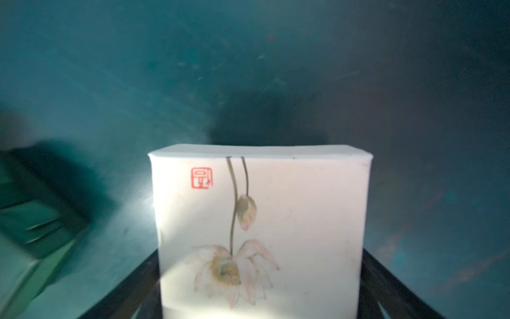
**Question:** How far should you strafe to line up with the small white cardboard box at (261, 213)? Measure in cm. Format: JSON Use signs: + is right.
**Answer:** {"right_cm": -0.2}

**Question:** On the wrist camera, does the arm need to shift up or down to be pointed dead at the small white cardboard box? Format: JSON
**Answer:** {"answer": "up"}

